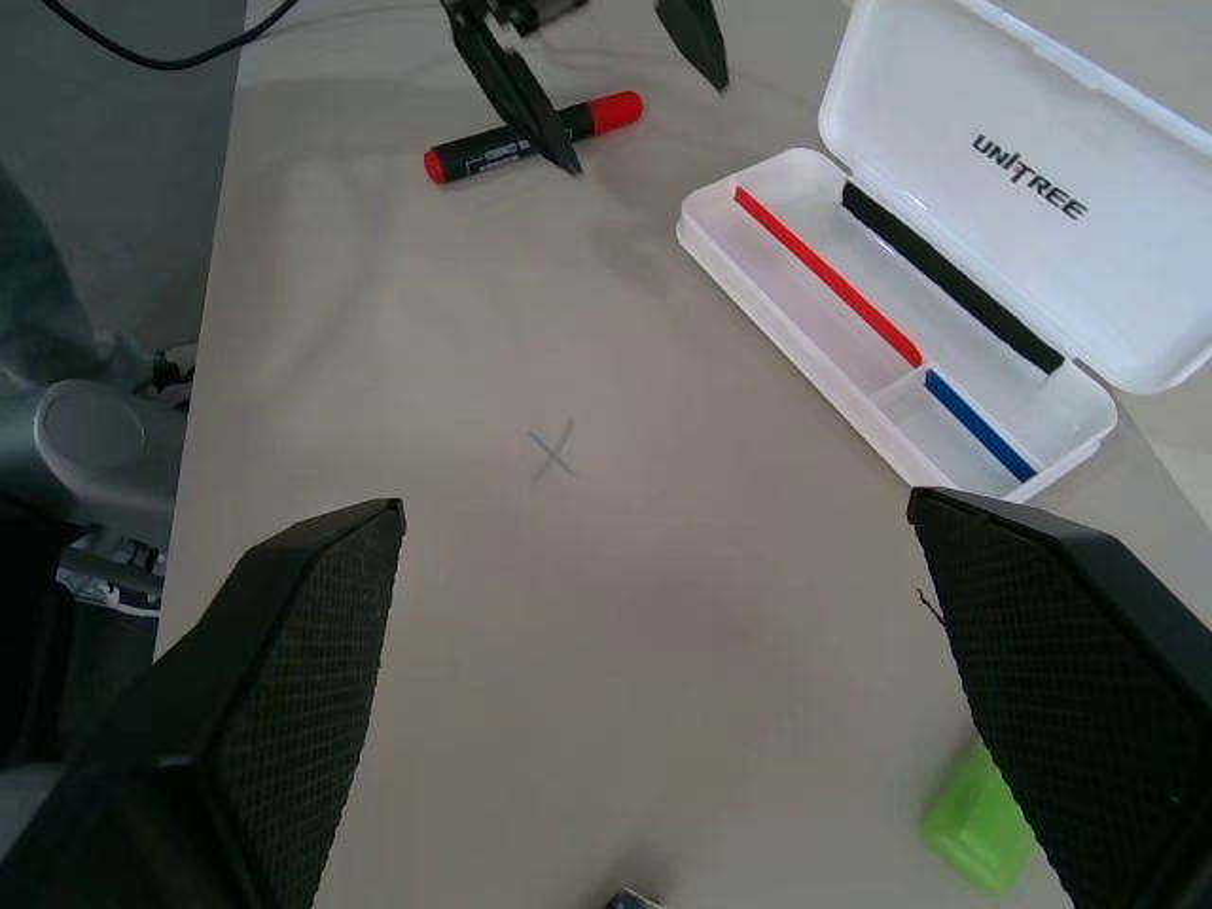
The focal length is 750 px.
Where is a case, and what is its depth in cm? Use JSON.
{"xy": [949, 286], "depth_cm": 35.2}
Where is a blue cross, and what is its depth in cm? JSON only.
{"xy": [555, 455], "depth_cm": 32.0}
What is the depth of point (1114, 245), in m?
0.281
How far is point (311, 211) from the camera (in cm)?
38.6
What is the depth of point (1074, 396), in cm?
32.9
